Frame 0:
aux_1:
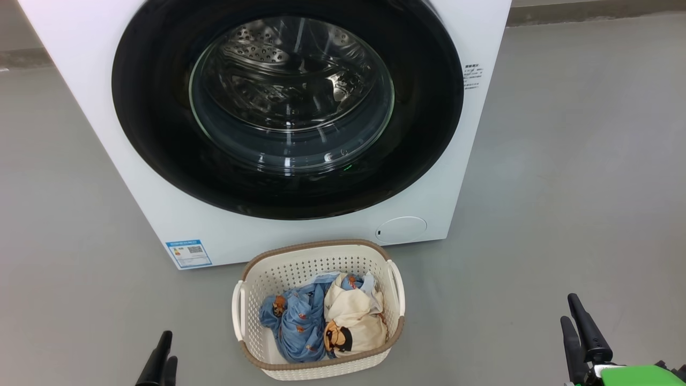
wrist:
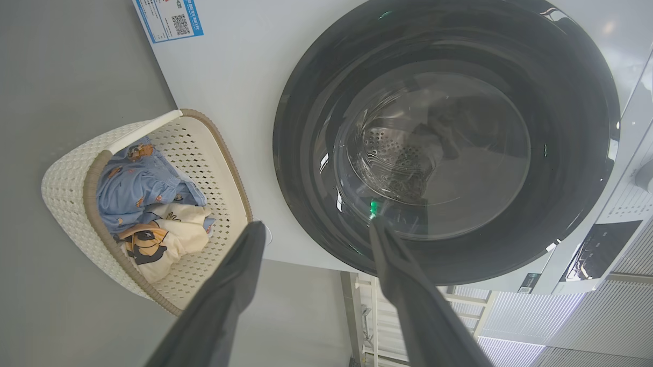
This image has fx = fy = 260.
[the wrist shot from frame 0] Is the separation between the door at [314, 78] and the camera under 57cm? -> Yes
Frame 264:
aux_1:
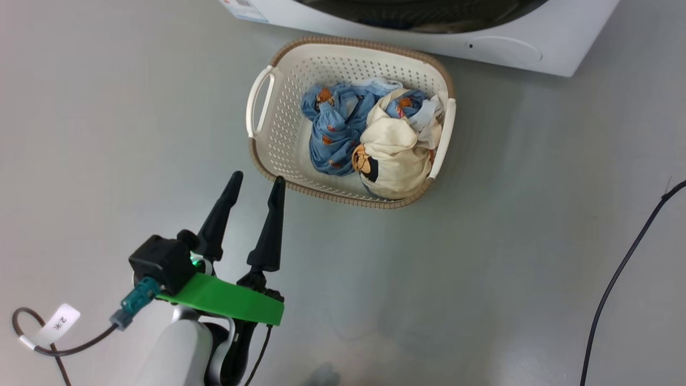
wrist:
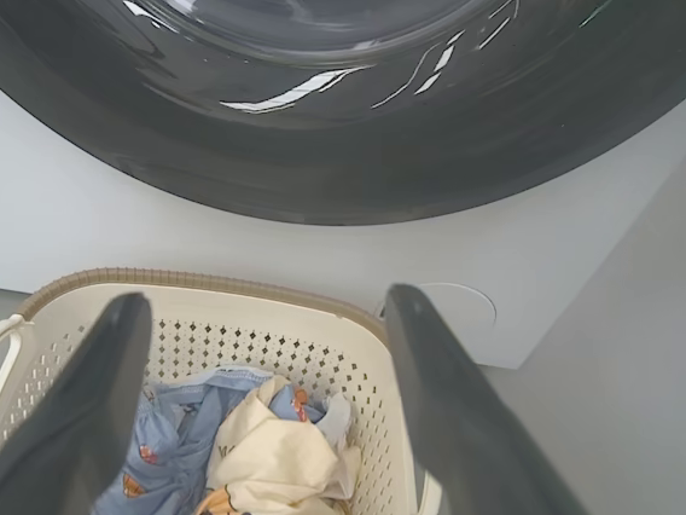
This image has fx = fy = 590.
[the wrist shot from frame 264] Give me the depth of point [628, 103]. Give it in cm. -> Maybe 32.7cm.
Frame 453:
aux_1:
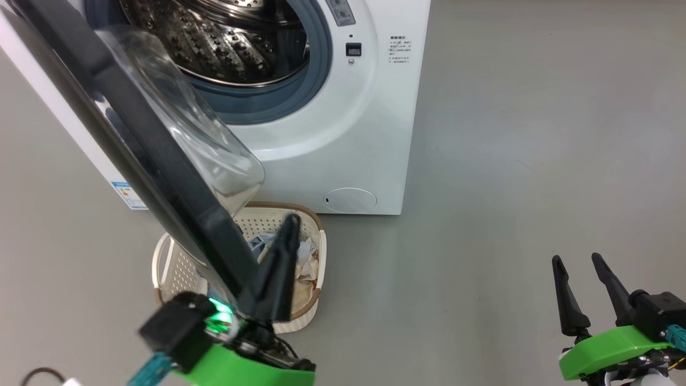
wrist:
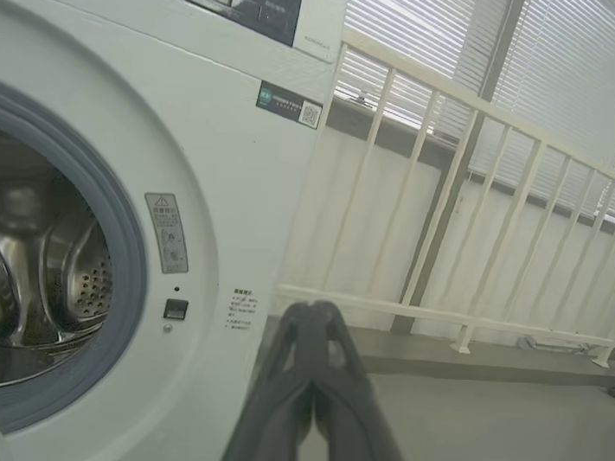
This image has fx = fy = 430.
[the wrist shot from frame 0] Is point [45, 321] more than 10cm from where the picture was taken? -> Yes
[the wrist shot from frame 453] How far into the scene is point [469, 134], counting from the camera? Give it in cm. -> 142.8cm from the camera.
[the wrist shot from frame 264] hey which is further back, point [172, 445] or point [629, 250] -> Point [629, 250] is the farther one.
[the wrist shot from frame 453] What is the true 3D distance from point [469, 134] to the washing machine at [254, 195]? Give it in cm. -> Roughly 120.8cm.
